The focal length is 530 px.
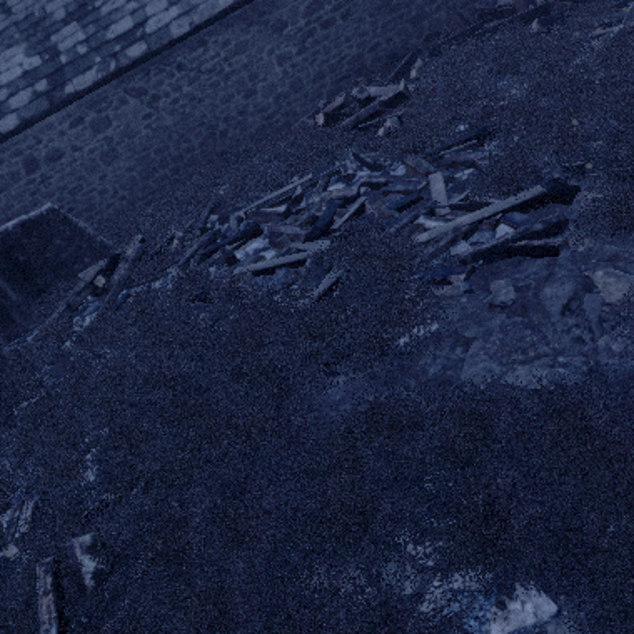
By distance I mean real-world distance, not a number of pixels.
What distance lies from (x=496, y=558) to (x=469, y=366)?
2.20m

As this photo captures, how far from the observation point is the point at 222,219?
34.4ft

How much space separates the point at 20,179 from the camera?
12.2m

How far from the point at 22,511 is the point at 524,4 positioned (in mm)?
12782

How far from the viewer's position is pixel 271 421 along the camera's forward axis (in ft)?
16.6

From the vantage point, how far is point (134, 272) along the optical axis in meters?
9.70

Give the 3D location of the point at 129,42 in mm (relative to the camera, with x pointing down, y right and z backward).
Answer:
(-5483, -3877, -11782)

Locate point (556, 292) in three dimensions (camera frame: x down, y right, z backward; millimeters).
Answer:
(-189, 2315, -5391)

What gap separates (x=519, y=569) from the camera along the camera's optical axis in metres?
3.29

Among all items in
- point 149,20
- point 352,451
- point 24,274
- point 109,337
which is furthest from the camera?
point 149,20

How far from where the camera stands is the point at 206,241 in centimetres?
984

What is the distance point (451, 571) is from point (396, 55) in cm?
1248

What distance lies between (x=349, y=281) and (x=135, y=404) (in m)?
3.05

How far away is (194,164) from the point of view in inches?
514

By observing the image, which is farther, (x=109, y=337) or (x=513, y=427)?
(x=109, y=337)

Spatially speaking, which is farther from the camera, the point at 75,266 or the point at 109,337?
the point at 75,266

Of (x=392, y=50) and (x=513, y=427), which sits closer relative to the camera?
(x=513, y=427)

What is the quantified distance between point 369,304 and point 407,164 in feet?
12.3

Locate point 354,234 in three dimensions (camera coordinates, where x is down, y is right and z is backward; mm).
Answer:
(-1087, 505, -7754)

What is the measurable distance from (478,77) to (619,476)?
914 cm

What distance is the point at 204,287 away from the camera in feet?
27.1

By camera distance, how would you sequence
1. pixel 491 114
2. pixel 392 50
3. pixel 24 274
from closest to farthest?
pixel 491 114 < pixel 24 274 < pixel 392 50

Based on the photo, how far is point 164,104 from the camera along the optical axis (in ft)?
40.6
